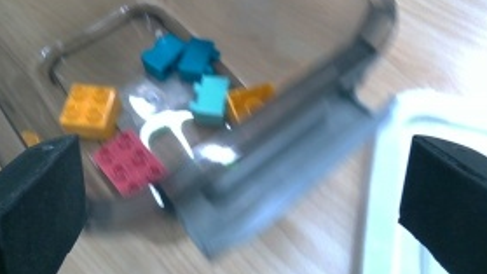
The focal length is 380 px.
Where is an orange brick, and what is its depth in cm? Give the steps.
Position in the image: (88, 110)
Edges: (64, 105), (117, 117)
Size in the image = √((117 − 64)² + (117 − 105)²) = 54 px
True size ≈ 3.6 cm
Distance = focal length × true size / size in the image = 380 × 3.6 / 54 = 25.3 cm
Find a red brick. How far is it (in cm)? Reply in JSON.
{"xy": [131, 161], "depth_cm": 24.6}
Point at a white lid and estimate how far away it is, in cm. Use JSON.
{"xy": [473, 119], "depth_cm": 26.0}
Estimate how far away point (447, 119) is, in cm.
25.9
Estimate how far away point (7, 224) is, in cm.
6.3
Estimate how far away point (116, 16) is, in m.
0.330
